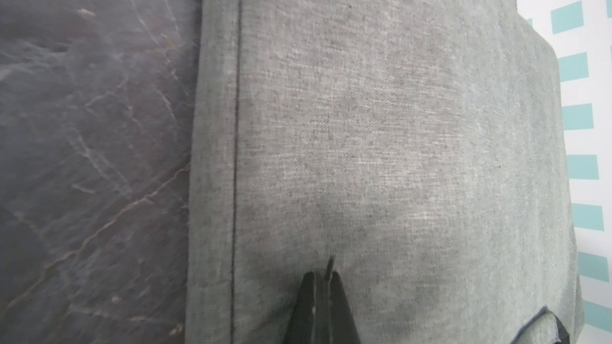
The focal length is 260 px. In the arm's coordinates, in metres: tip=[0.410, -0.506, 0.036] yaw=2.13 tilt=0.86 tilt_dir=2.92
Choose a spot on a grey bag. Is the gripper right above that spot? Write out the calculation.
Grey bag: pixel (379, 151)
Where the gripper would land: (294, 275)
Offset right in the picture ≈ 0.023 m
Offset up in the picture ≈ 0.047 m
Picture right, in the arm's axes = (cos(yaw), sin(yaw)) = (cos(2.13), sin(2.13)) = (-0.531, 0.848)
Picture up, in the arm's axes = (-sin(yaw), cos(yaw)) = (-0.848, -0.531)
Move = offset right * picture right + offset up * picture up = 0.023 * (-0.531, 0.848) + 0.047 * (-0.848, -0.531) = (-0.052, -0.005) m
Target = tip + move = (0.410, -0.506) + (-0.052, -0.005) = (0.358, -0.511) m
Distance to move = sqrt((-0.052)^2 + (-0.005)^2) = 0.052 m
Lined up (within 0.02 m)? 0.052 >= 0.02, so no
